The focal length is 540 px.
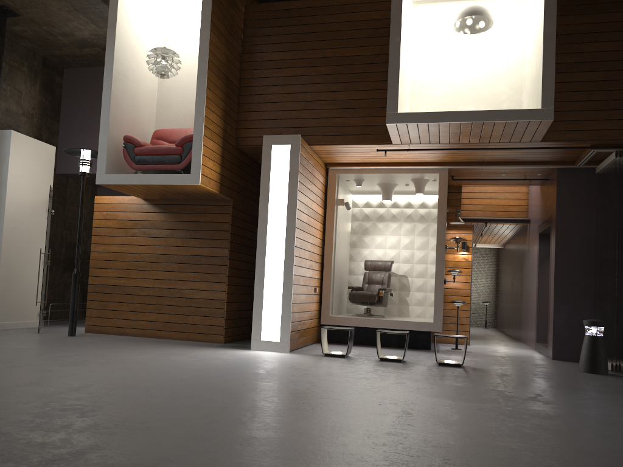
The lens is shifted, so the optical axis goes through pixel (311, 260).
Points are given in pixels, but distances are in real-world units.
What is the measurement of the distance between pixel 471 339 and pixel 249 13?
8.05m

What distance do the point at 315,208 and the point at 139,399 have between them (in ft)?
17.1

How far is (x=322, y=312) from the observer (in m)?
9.19

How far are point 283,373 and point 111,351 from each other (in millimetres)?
2427

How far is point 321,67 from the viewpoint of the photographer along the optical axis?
26.8 ft

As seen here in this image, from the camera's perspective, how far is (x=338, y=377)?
5.50 meters

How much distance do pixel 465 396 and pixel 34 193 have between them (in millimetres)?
7856

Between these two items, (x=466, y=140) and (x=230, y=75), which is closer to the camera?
(x=466, y=140)

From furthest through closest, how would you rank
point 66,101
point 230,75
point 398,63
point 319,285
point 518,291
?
point 518,291 → point 66,101 → point 319,285 → point 230,75 → point 398,63

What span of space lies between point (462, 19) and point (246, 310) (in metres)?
5.56

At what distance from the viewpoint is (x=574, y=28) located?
734cm

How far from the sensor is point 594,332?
6.99m

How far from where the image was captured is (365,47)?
8.03 meters

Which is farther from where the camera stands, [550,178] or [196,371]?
[550,178]

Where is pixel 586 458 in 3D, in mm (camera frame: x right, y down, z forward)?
(1560, 1124, 3061)

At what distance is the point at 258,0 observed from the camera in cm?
913

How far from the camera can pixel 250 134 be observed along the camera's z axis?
8.37 m

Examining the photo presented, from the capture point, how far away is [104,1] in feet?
26.8

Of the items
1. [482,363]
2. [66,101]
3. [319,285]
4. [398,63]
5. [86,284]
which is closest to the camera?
[398,63]

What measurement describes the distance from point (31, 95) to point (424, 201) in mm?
7676

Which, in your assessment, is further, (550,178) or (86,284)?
(86,284)

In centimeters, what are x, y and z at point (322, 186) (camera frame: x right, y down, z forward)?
(19, -124, 912)

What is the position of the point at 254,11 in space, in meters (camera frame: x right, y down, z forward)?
(-0.91, -3.93, 8.51)
